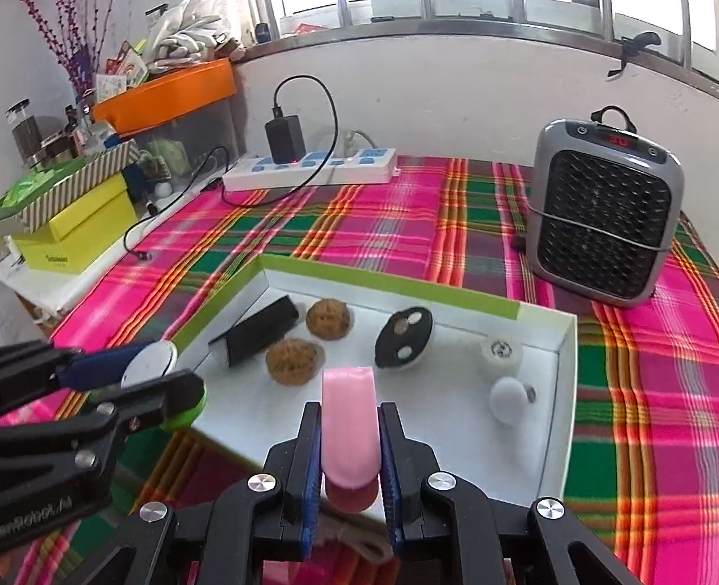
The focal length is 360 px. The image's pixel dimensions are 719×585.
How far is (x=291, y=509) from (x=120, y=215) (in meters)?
0.562

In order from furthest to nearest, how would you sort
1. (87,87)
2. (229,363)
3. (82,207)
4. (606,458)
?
(87,87), (82,207), (229,363), (606,458)

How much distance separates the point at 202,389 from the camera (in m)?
0.141

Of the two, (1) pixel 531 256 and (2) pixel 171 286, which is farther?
(2) pixel 171 286

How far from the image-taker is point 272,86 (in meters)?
0.577

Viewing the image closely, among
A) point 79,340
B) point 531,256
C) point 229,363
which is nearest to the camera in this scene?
point 229,363

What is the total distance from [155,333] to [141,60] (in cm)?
47.5

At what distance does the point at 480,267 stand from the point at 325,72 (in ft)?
1.501

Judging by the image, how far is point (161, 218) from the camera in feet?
1.590

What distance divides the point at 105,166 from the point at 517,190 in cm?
57.4

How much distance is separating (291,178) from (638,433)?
18.74 inches

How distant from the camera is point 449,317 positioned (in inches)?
9.21

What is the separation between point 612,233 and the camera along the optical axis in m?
0.203

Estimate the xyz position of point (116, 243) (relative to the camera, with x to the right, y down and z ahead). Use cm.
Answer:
(-37.4, -8.4, 45.7)

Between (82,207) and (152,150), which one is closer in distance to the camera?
(82,207)

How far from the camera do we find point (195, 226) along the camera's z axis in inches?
16.99

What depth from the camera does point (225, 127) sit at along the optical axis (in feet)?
1.986

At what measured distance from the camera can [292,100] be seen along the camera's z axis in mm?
581

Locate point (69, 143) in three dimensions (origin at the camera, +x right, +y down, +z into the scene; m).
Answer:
(-0.790, -0.441, 0.683)

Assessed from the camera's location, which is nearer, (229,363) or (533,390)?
(533,390)

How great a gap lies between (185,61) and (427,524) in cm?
61.8

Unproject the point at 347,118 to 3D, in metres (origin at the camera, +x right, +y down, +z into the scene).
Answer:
(-0.018, -0.304, 0.571)

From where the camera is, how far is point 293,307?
24.4 centimetres
